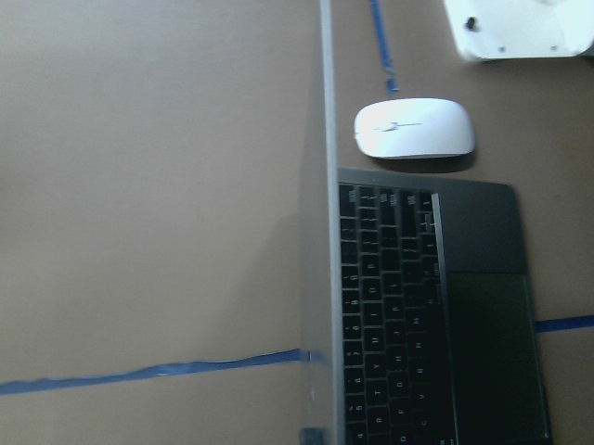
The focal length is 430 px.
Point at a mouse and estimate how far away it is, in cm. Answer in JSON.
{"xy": [421, 127], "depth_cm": 39.2}
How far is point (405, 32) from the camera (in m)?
0.445
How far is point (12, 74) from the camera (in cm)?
38.9
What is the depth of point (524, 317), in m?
0.369
